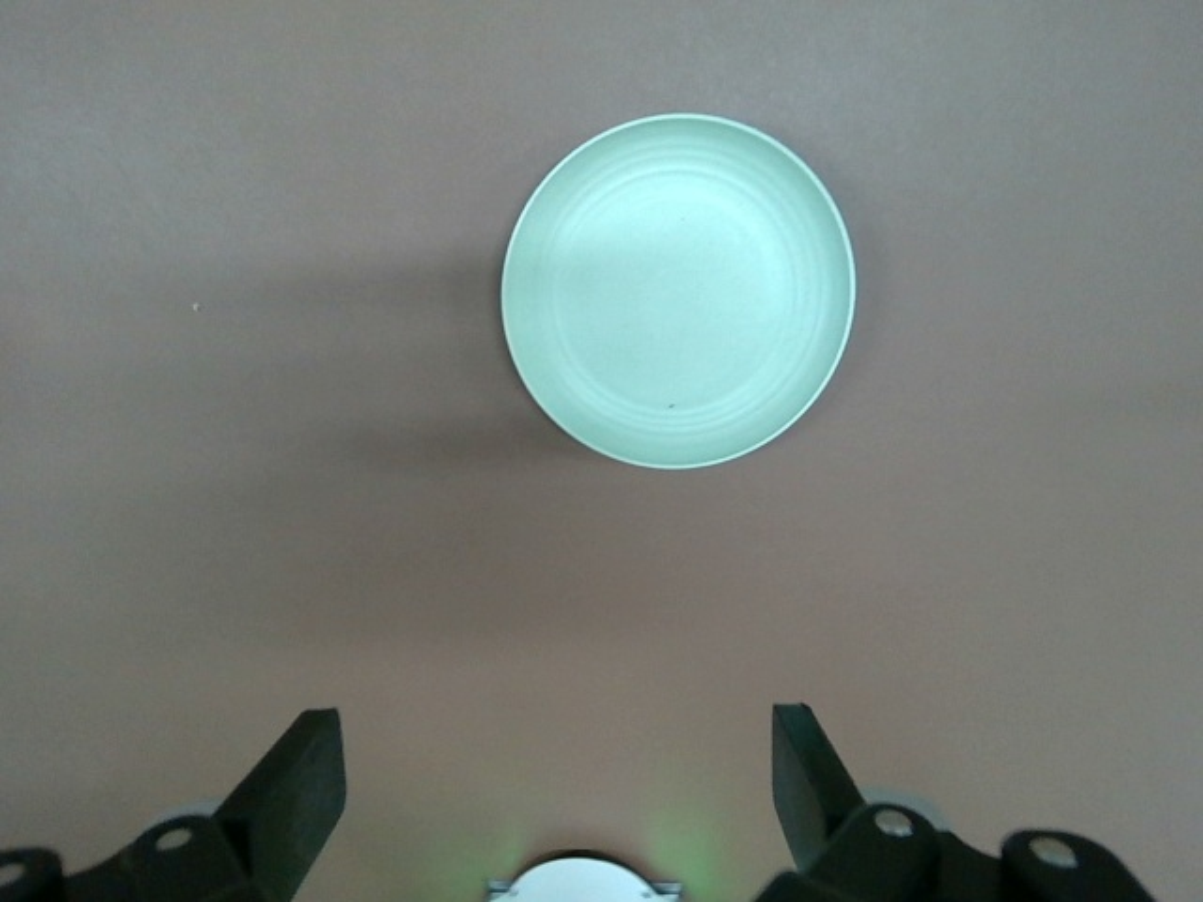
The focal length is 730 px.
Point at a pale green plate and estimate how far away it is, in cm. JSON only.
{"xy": [677, 294], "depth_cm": 48.1}
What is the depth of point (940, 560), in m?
0.54
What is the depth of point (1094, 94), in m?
0.43
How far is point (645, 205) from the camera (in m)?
0.46
